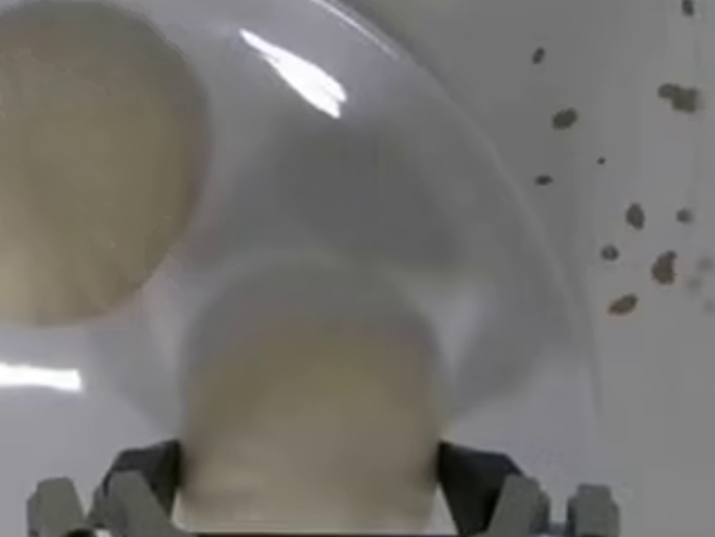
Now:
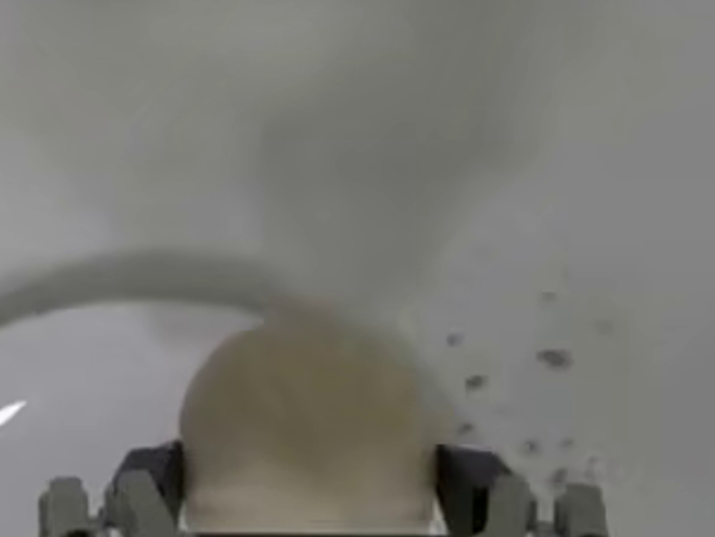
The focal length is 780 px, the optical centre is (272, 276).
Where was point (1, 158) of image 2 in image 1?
out of view
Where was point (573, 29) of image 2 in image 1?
out of view
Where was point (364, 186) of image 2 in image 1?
out of view
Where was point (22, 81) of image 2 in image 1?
out of view
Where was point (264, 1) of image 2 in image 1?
out of view
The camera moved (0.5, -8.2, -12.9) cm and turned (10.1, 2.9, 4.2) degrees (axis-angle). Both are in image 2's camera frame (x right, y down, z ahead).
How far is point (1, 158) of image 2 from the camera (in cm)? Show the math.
Same point in image 1: out of view, so can't triangulate
Depth by eye ~ 36.8 cm
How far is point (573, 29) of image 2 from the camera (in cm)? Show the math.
Same point in image 1: out of view, so can't triangulate
Depth by eye ~ 42.5 cm
